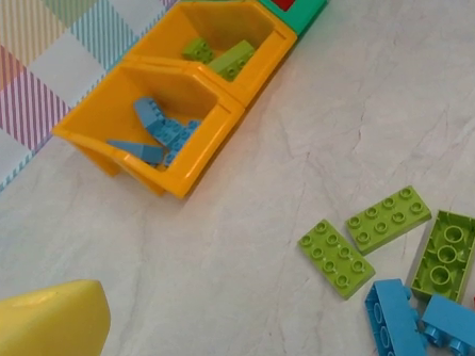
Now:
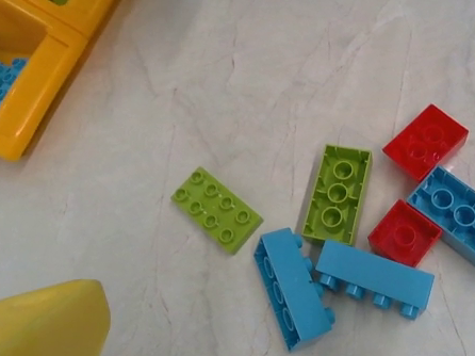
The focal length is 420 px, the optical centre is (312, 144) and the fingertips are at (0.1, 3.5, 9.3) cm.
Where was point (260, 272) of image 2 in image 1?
[369, 318]
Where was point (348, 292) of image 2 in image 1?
[452, 347]
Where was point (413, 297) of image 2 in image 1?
out of view
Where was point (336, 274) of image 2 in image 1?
[440, 327]
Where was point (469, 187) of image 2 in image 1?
out of view
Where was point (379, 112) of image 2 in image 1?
out of view
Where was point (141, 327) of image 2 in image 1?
[260, 351]
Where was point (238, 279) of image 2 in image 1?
[348, 322]
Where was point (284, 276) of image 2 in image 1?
[393, 322]
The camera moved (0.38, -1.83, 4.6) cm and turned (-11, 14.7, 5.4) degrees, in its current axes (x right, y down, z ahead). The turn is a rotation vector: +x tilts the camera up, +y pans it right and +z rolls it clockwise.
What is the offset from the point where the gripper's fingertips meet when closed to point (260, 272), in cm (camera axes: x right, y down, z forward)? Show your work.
Same point in image 1: (369, 318)
Lens distortion: small
Corrected for the turn = (369, 318) rotated by (11, -14.7, -5.4) degrees = (272, 228)
Parallax in y = 228 - 272 = -44 px
Pixels from centre = 228 - 144 = 84 px
Depth = (focal length * move down - pixels from centre * move ahead) / parallax = (420 * (-1.83) - 84 * 4.6) / (-44) = (-768.6 - 386.4) / (-44) = -1155 / (-44) = 26.2 cm
Right of the camera = (x - centre x) * depth / focal length = (260 - 312) * 26.2 / 420 = -3.2 cm
Down from the camera = (y - centre y) * depth / focal length = (272 - 144) * 26.2 / 420 = 8.0 cm
From the fingertips = (right, down, depth) - fingertips = (-3.2, 8.0, 26.2) - (0.1, 3.5, 9.3) = (-3.3, 4.5, 16.9) cm
Between the fingers? no
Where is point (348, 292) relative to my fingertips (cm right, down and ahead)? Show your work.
Same point in image 1: (452, 347)
Lens distortion: small
Corrected for the turn = (452, 347) rotated by (11, -14.7, -5.4) degrees = (347, 240)
Parallax in y = 240 - 292 = -52 px
Pixels from centre = 240 - 144 = 96 px
Depth = (focal length * move down - pixels from centre * move ahead) / parallax = (420 * (-1.83) - 96 * 4.6) / (-52) = (-768.6 - 441.6) / (-52) = -1210.2 / (-52) = 23.3 cm
Right of the camera = (x - centre x) * depth / focal length = (348 - 312) * 23.3 / 420 = 2.0 cm
Down from the camera = (y - centre y) * depth / focal length = (292 - 144) * 23.3 / 420 = 8.2 cm
From the fingertips = (right, down, depth) - fingertips = (2.0, 8.2, 23.3) - (0.1, 3.5, 9.3) = (1.9, 4.7, 14.0) cm
Between the fingers? no
